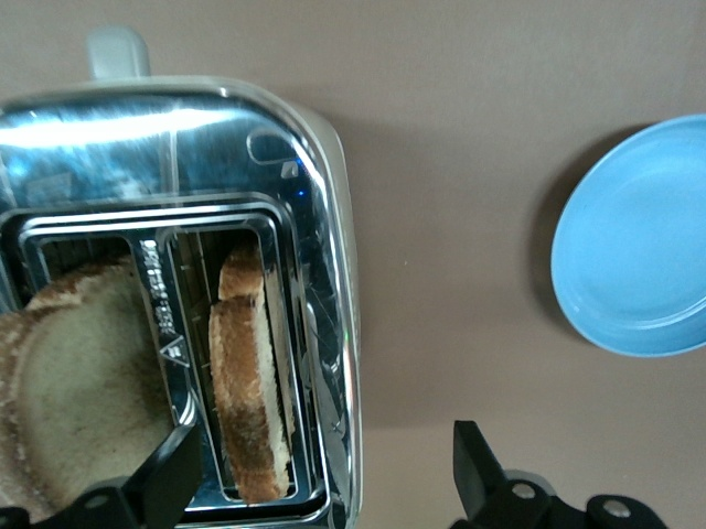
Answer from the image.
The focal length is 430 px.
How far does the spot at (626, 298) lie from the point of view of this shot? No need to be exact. 37 cm or so.
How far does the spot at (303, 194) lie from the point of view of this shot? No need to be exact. 17 cm or so.
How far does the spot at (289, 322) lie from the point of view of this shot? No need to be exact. 18 cm or so.
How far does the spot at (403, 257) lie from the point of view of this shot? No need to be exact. 36 cm or so.
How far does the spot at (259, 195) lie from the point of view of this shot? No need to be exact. 16 cm or so.
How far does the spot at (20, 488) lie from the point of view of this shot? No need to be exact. 15 cm or so.
